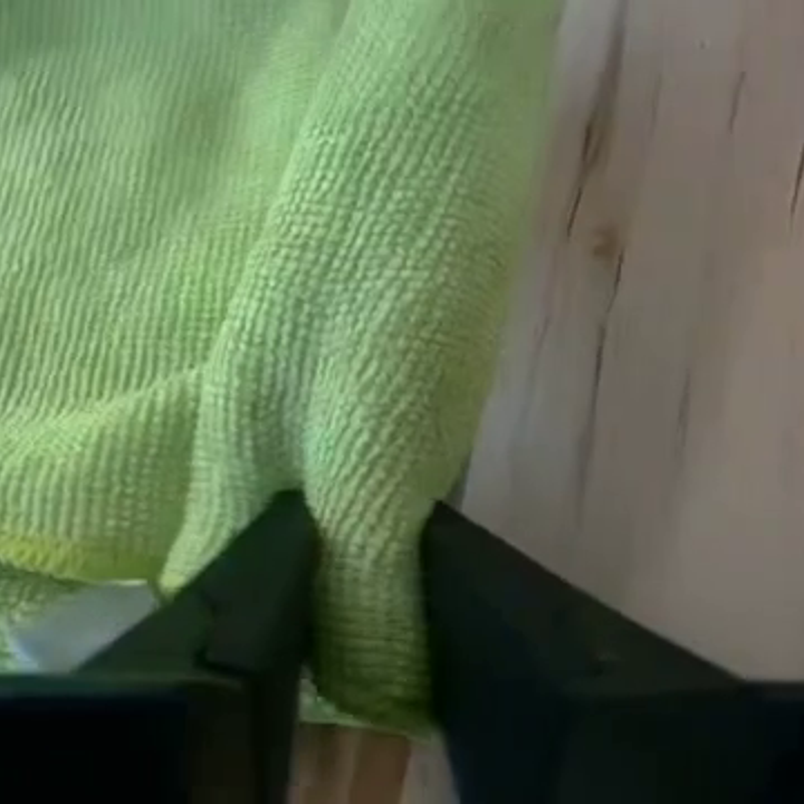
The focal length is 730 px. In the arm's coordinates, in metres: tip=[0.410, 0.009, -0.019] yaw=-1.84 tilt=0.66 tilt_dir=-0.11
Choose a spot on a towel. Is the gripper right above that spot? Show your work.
Towel: at (353, 483)
Going straight down, the gripper lands at: (371, 535)
Error right in the image ~ -0.002 m
Error up in the image ~ 0.004 m
Image right, in the arm's axes = (cos(yaw), sin(yaw)) = (cos(-1.84), sin(-1.84)) = (-0.266, -0.964)
Image up, in the arm's axes = (-sin(yaw), cos(yaw)) = (0.964, -0.266)
Move = error right * image right + error up * image up = -0.002 * (-0.266, -0.964) + 0.004 * (0.964, -0.266) = (0.004, 0.001) m
Target = tip + move = (0.410, 0.009) + (0.004, 0.001) = (0.414, 0.010) m
Length of the move = sqrt(0.004**2 + 0.001**2) = 0.004 m
Lined up (within 0.02 m)? 0.004 < 0.02, so yes
